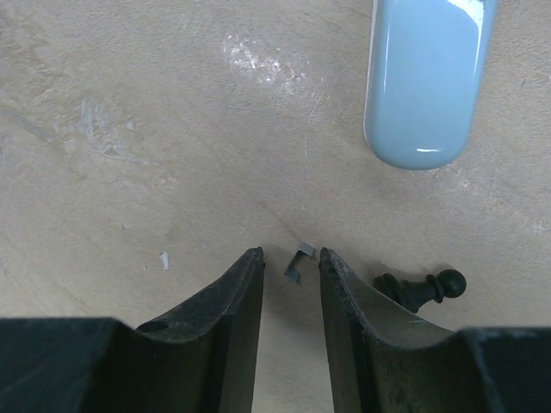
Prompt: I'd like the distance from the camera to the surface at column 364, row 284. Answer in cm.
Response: 10 cm

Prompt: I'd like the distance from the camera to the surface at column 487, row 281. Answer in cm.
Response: 14 cm

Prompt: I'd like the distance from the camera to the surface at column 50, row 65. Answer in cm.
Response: 16 cm

